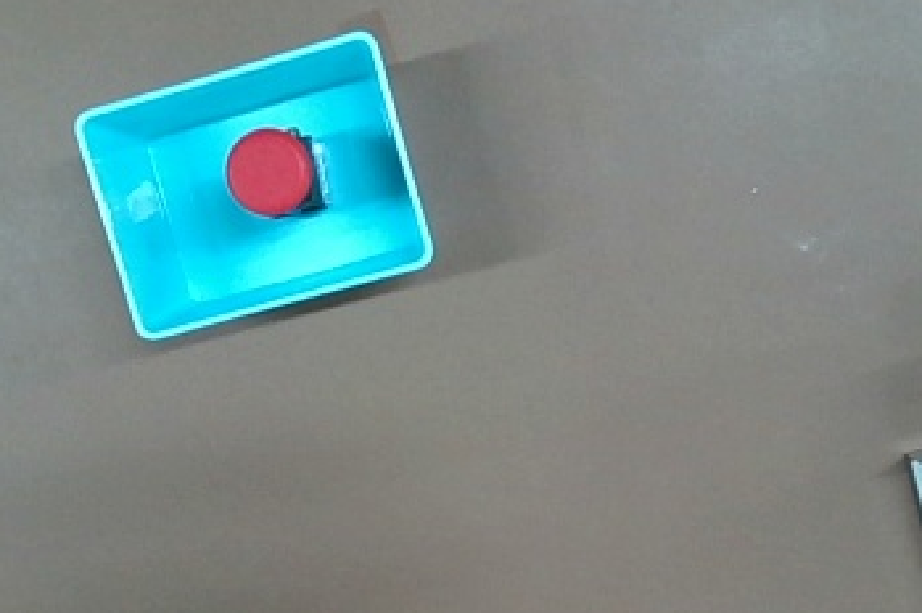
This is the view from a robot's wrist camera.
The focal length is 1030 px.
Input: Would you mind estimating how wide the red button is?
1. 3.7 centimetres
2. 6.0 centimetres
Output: 1. 3.7 centimetres
